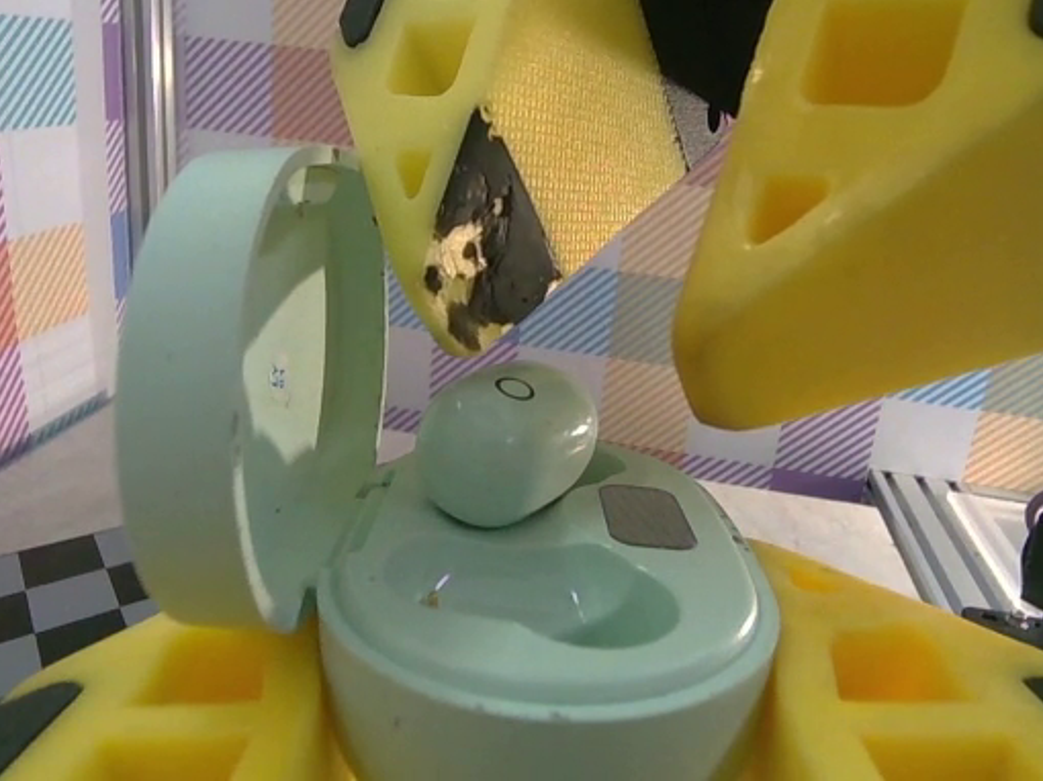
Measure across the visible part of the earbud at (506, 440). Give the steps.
Real span ≈ 1.5 cm
Edge pixels: (474, 375), (540, 507)
Span in pixels = √((540 − 474)² + (507 − 375)²) = 148 px
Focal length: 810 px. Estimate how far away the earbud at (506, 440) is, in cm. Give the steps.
Distance from the camera = focal length × real span ÷ span in pixels = 810 × 1.5 ÷ 148 = 8.2 cm
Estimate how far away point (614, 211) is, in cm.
10.6
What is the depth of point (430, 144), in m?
0.080
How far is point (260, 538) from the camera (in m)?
0.058
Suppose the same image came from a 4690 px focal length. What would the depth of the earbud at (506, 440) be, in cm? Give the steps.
Distance from the camera = focal length × real span ÷ span in pixels = 4690 × 1.5 ÷ 148 = 47.5 cm
